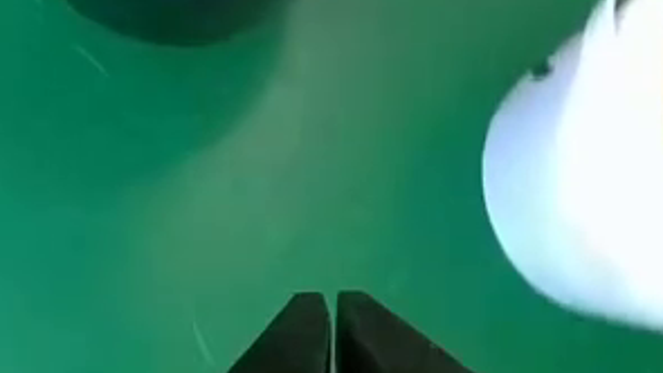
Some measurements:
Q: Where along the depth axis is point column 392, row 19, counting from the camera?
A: Close to 29.9 cm.
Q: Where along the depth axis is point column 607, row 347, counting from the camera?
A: Close to 30.8 cm.
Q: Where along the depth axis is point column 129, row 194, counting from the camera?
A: Close to 25.7 cm.
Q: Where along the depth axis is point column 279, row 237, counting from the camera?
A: Close to 27.2 cm.
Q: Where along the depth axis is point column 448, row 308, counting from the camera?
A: Close to 28.9 cm.
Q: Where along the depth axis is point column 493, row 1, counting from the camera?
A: Close to 31.4 cm.
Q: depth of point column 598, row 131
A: 20.9 cm or so.
